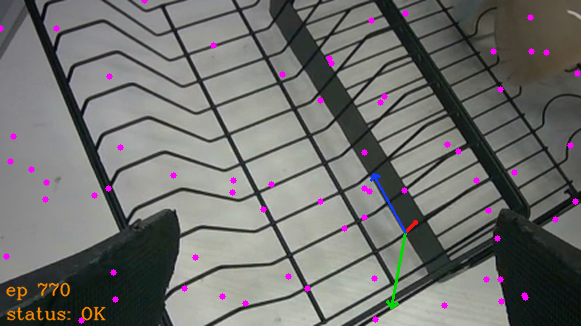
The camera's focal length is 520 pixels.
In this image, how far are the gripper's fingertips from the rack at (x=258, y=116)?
The fingertips are 0.301 m from the rack at (x=258, y=116).
